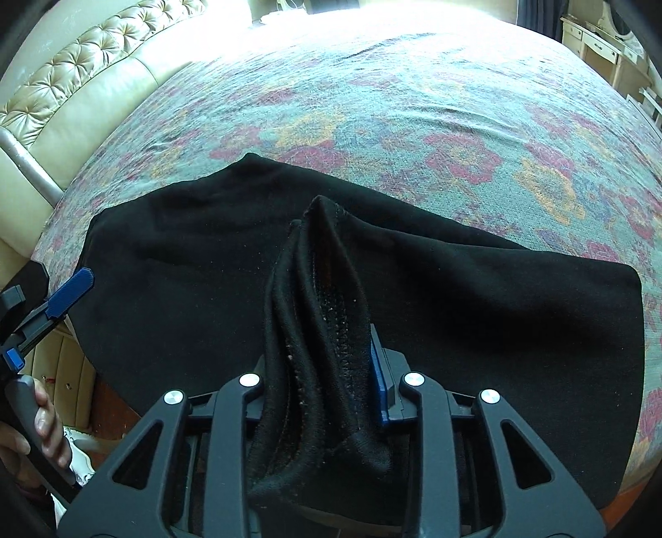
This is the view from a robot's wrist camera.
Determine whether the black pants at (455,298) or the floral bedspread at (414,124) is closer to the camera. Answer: Looking at the black pants at (455,298) and the floral bedspread at (414,124), the camera sits closer to the black pants.
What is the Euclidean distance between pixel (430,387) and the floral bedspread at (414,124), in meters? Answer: As the crow flies, pixel (430,387) to the floral bedspread at (414,124) is 0.257 m.
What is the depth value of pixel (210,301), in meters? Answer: The scene depth at pixel (210,301) is 0.170 m.
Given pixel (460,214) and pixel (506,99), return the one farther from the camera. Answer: Looking at pixel (460,214) and pixel (506,99), the one further back is pixel (506,99).
